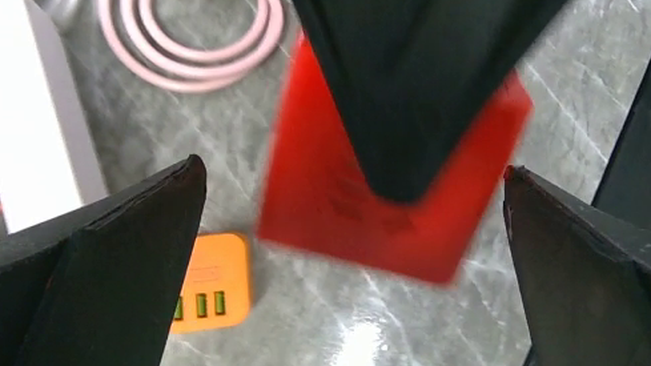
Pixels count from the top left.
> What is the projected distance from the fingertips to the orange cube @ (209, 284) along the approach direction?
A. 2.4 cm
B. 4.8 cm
A. 2.4 cm
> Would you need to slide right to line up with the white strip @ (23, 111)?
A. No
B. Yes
A. No
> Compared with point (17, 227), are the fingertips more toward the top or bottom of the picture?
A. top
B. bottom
A. top
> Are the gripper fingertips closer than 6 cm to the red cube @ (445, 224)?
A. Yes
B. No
A. Yes
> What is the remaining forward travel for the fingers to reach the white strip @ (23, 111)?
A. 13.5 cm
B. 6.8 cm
B. 6.8 cm
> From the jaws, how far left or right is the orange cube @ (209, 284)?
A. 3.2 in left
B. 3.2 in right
A. 3.2 in left
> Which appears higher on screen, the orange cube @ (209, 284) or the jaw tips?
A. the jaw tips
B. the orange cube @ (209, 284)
A. the jaw tips
